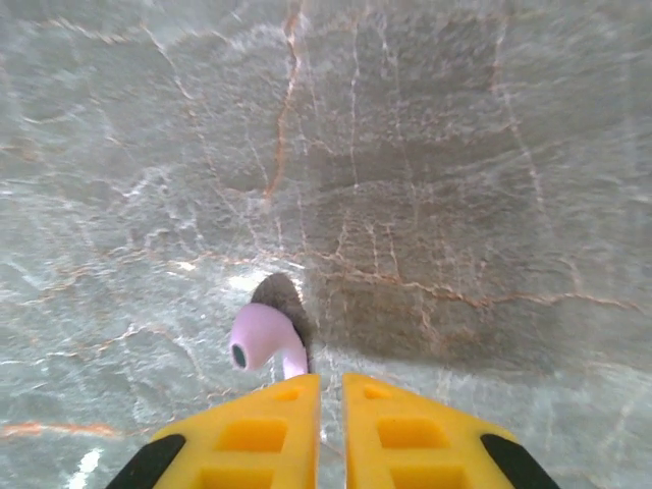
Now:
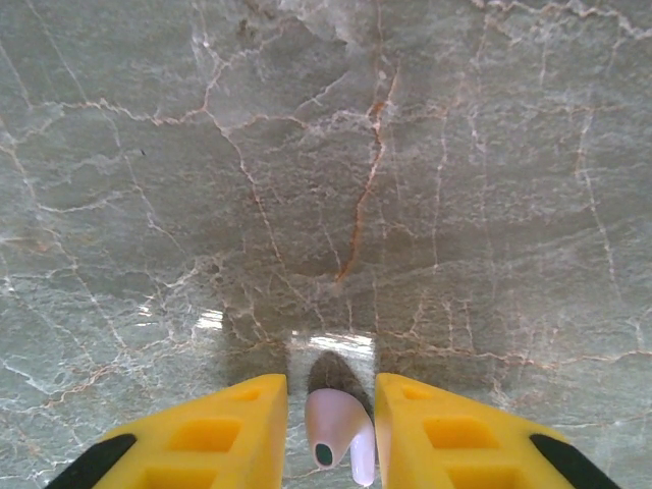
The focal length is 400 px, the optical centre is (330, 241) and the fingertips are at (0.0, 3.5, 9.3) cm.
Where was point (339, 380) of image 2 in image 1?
[274, 298]
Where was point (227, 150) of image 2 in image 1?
[164, 65]
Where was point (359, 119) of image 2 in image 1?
[275, 34]
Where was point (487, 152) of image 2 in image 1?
[399, 66]
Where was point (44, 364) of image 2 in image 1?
[35, 262]
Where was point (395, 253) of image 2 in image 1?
[317, 170]
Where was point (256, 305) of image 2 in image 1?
[197, 217]
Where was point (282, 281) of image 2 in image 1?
[218, 195]
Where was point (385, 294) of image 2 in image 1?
[310, 213]
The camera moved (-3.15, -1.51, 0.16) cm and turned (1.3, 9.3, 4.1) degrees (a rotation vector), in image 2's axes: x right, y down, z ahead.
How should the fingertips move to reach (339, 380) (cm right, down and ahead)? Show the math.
In image 1: (274, 298)
Lens distortion: small
With the camera's turn undone = (274, 298) rotated by (-1.3, -9.3, -4.1) degrees = (210, 316)
Parallax in x = 210 - 339 = -129 px
Pixels from centre = 210 - 330 = -120 px
Depth = (focal length × move right - pixels from centre × move ahead) / parallax = (400 × (-3.15) - (-120) × 0.16) / (-129) = (-1260 - (-19.2)) / (-129) = -1240.8 / (-129) = 9.6 cm
Right of the camera = (x - centre x) × depth / focal length = (339 - 330) × 9.6 / 400 = 0.2 cm
Down from the camera = (y - centre y) × depth / focal length = (380 - 241) × 9.6 / 400 = 3.3 cm
From the fingertips = (right, down, depth) - fingertips = (0.2, 3.3, 9.6) - (0.0, 3.5, 9.3) = (0.2, -0.2, 0.3) cm
Would closing now pinch that exact spot? yes
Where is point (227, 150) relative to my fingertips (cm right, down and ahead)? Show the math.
In image 1: (164, 65)
Lens distortion: small
With the camera's turn undone = (164, 65) rotated by (-1.3, -9.3, -4.1) degrees = (70, 76)
Parallax in x = 70 - 227 = -157 px
Pixels from centre = 70 - 330 = -260 px
Depth = (focal length × move right - pixels from centre × move ahead) / parallax = (400 × (-3.15) - (-260) × 0.16) / (-157) = (-1260 - (-41.6)) / (-157) = -1218.4 / (-157) = 7.8 cm
Right of the camera = (x - centre x) × depth / focal length = (227 - 330) × 7.8 / 400 = -2.0 cm
Down from the camera = (y - centre y) × depth / focal length = (150 - 241) × 7.8 / 400 = -1.8 cm
From the fingertips = (right, down, depth) - fingertips = (-2.0, -1.8, 7.8) - (0.0, 3.5, 9.3) = (-2.0, -5.3, -1.5) cm
Would closing now pinch that exact spot? no
